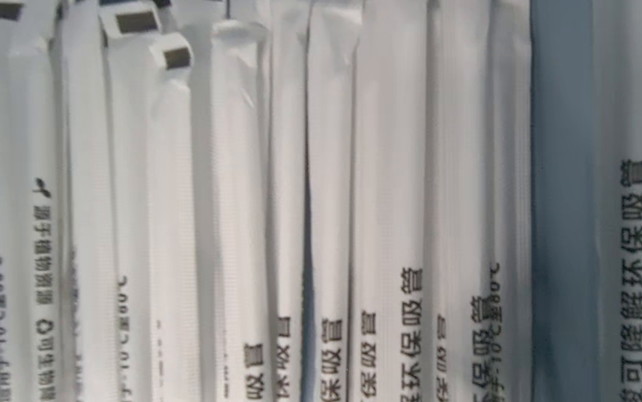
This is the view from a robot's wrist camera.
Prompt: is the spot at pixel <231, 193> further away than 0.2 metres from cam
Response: no

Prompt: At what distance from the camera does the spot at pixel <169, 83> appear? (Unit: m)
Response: 0.148 metres

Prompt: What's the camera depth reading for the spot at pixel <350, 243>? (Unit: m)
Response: 0.137 metres

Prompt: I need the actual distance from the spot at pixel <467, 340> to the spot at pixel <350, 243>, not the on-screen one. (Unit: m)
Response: 0.039 metres

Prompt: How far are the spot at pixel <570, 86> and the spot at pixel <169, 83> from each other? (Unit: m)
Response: 0.106 metres

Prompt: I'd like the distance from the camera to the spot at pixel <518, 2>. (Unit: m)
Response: 0.119 metres

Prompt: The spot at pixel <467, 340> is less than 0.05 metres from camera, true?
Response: no

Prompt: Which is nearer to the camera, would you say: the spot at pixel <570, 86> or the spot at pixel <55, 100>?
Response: the spot at pixel <570, 86>

